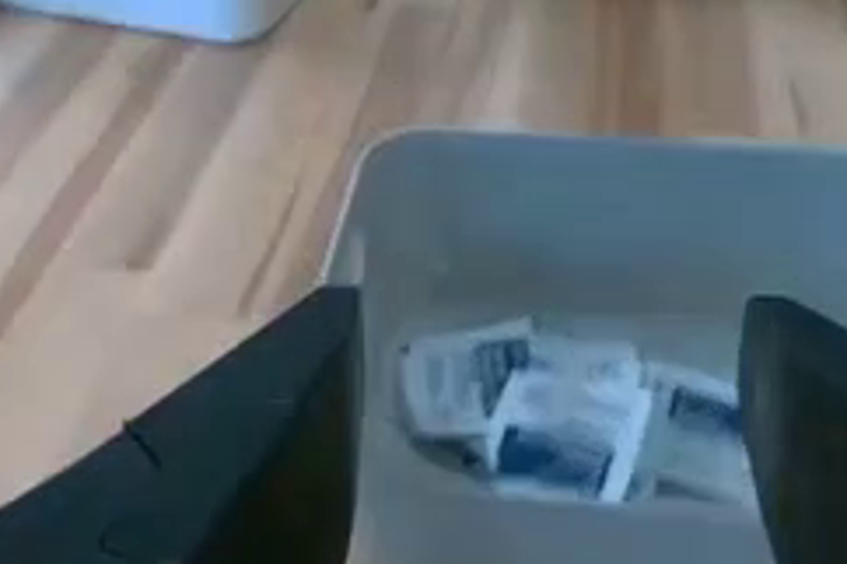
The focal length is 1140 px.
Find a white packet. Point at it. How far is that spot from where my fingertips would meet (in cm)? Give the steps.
Where the fingertips would meet: pixel (575, 360), depth: about 11.0 cm
White packet: pixel (568, 432), depth: about 38.9 cm
Ahead = object depth - fingertip depth = 38.9 - 11.0 = 27.9 cm
Right of the fingertips: about 2.3 cm
Down from the fingertips: about 7.4 cm
Total distance = sqrt(ahead^2 + right^2 + down^2) = sqrt(27.9^2 + 2.3^2 + 7.4^2) = 29.0 cm
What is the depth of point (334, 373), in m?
0.088
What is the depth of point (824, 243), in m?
0.439
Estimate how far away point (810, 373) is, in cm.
9.0
